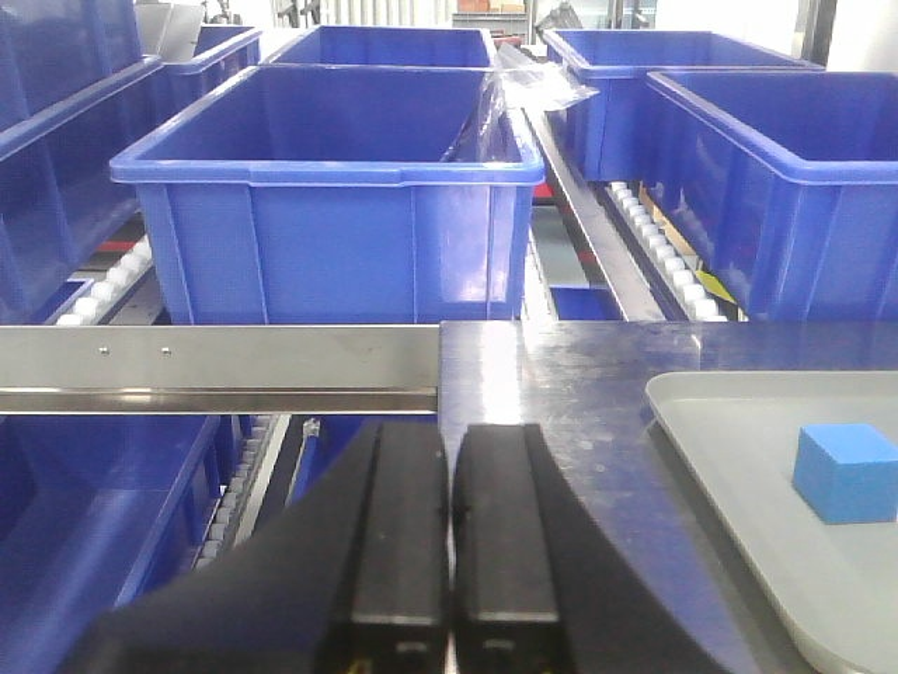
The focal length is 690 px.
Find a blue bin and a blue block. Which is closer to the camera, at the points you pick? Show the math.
Blue bin: at (300, 200), depth ≈ 56.8 cm
Blue block: at (846, 464), depth ≈ 32.7 cm
Comparison: 32.7 < 56.8
Closer to the camera: blue block
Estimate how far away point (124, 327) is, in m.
0.617
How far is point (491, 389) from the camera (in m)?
0.476
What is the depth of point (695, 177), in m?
0.800
